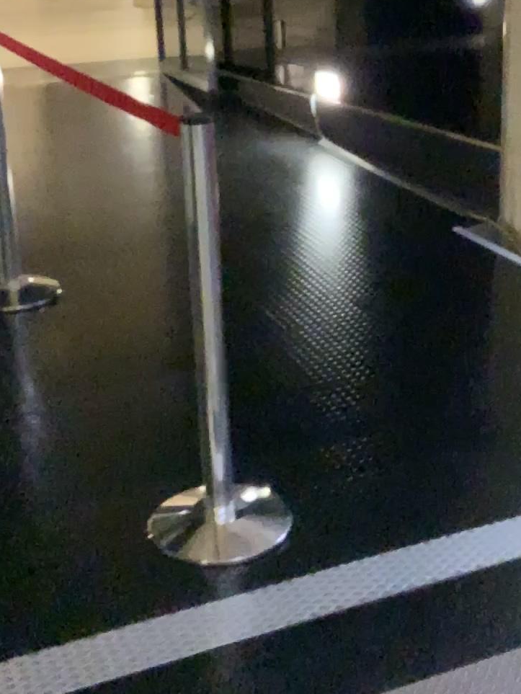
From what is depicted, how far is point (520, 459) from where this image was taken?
3.12 meters

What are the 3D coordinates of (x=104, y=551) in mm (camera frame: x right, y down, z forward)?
(-365, 481, 2761)

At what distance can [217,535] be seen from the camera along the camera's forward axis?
279 cm

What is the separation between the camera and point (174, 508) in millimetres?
2924

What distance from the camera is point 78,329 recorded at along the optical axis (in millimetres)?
3898

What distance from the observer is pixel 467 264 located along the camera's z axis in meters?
4.50

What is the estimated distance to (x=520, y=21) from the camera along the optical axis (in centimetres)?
459

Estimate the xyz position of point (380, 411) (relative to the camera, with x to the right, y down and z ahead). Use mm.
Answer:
(354, 189, 3405)

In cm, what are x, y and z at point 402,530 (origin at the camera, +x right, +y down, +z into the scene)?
(34, 44, 282)

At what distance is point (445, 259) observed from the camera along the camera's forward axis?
4.56m

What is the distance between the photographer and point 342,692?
90.1 inches

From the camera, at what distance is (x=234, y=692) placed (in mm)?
2290
